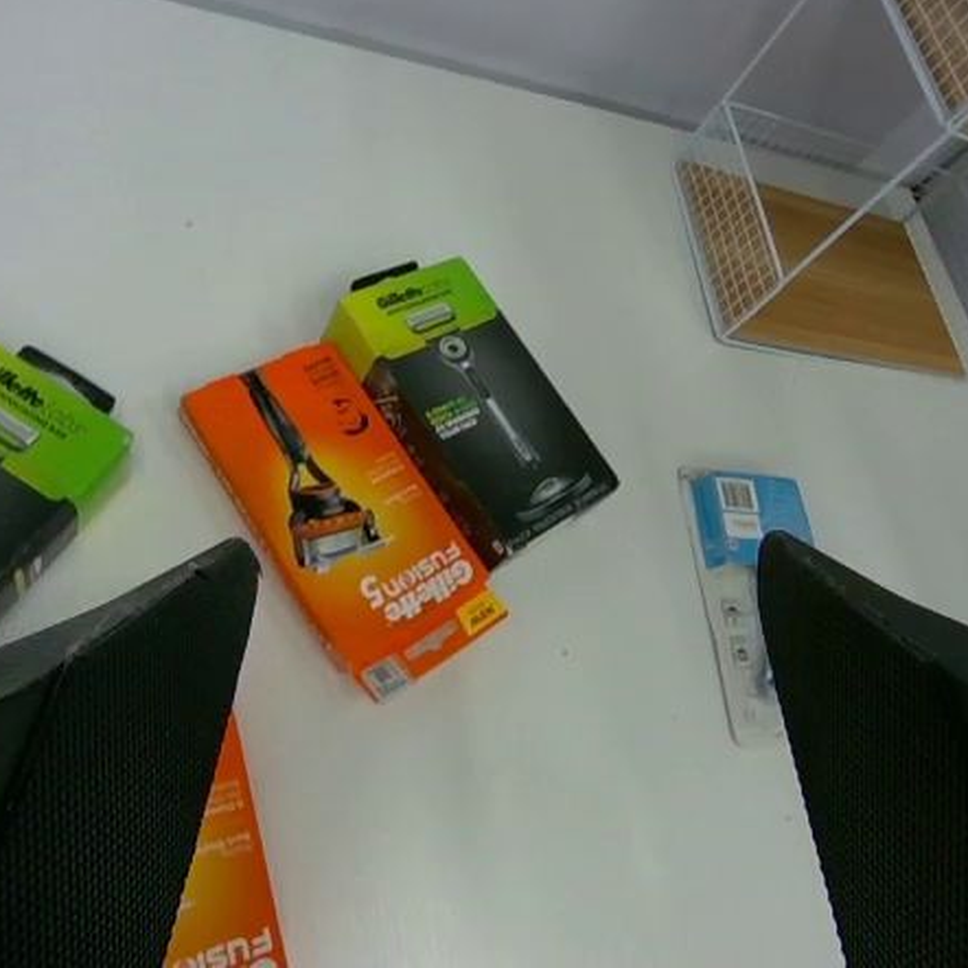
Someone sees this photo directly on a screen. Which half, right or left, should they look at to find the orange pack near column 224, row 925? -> left
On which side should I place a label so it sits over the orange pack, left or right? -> left
